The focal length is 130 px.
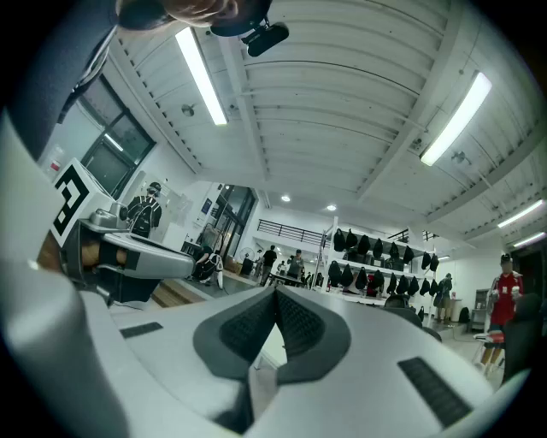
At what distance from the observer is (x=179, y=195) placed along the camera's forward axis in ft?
7.69

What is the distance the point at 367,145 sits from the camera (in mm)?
1418

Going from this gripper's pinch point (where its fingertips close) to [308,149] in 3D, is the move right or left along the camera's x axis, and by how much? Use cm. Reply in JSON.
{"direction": "right", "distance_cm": 53.4}

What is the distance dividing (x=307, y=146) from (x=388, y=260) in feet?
7.02

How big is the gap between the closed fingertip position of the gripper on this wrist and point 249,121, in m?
1.98

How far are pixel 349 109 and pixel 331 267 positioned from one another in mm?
1880

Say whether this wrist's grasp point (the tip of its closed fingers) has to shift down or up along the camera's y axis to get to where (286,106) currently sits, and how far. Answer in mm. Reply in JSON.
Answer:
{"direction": "up", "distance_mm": 1493}

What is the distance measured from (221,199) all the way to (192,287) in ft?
11.30

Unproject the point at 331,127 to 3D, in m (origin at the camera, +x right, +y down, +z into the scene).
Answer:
(0.730, -1.230, 1.397)

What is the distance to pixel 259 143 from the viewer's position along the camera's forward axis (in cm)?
190.2

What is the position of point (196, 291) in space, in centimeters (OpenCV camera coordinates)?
(-152.8, 136.0, 206.9)

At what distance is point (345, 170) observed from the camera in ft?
6.52

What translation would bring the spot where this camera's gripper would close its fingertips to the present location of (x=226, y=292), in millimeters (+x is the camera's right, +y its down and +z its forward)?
(-1182, 1695, 2701)

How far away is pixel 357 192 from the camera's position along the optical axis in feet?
7.54

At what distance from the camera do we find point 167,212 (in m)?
2.13

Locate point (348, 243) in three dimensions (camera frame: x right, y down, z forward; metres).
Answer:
(0.909, 0.284, 1.475)

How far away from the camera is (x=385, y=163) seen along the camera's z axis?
54.98 inches

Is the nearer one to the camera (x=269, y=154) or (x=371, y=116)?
(x=371, y=116)

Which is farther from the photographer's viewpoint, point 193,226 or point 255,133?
point 193,226

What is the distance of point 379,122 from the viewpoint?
107.1 cm

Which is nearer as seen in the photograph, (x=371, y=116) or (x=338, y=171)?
(x=371, y=116)

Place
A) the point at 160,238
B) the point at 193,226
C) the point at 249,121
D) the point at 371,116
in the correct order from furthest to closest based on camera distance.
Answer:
1. the point at 193,226
2. the point at 160,238
3. the point at 249,121
4. the point at 371,116

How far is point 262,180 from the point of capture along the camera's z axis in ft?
8.90

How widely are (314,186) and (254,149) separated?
140.8 centimetres

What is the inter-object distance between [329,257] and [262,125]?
2.07 meters

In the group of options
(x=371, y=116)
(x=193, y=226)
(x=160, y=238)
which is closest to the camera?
(x=371, y=116)

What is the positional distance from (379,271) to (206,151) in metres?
3.80
